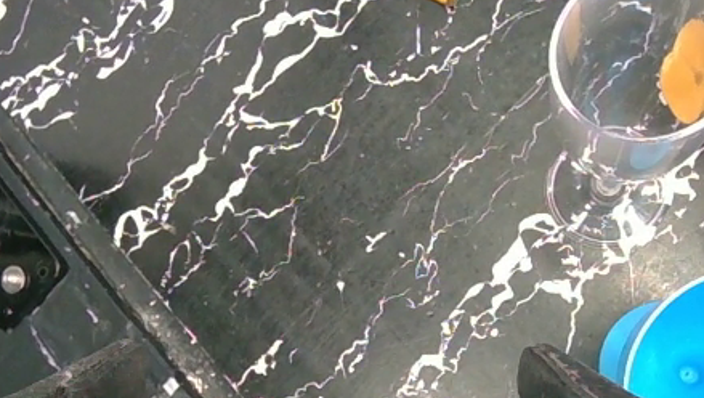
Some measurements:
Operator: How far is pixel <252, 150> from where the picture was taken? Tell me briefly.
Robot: 465 mm or so.
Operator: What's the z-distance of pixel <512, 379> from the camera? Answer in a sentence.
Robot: I'd say 391 mm.
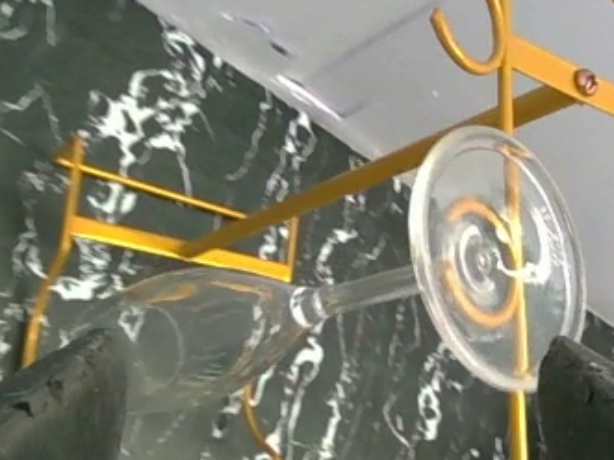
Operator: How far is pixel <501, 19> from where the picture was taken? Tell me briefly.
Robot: 243 mm or so.
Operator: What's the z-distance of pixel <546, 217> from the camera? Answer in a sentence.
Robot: I'd say 225 mm.
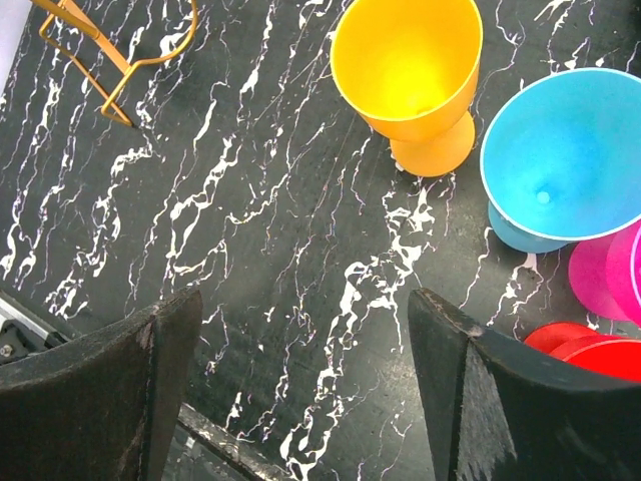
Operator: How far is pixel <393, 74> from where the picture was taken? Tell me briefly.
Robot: 308 mm or so.
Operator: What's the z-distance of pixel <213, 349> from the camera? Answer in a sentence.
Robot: I'd say 455 mm.
